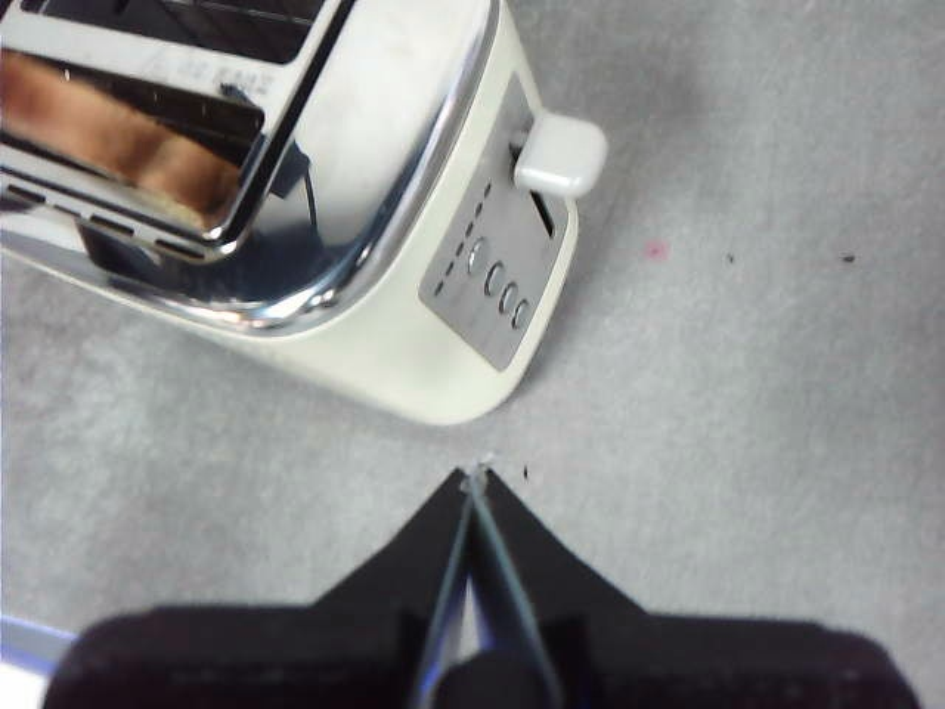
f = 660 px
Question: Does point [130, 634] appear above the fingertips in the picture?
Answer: No.

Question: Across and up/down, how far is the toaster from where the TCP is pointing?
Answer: Before approaching the toaster, the arm must first move 4.4cm to the left and 4.7cm up.

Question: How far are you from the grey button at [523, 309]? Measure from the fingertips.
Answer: The gap between the jaw tips and the grey button at [523, 309] is about 16.9cm.

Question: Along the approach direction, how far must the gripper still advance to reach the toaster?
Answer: The remaining forward travel before the fingers are even with the toaster is 8.6cm.

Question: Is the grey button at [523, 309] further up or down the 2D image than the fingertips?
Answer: The grey button at [523, 309] is further up in the 2D image.

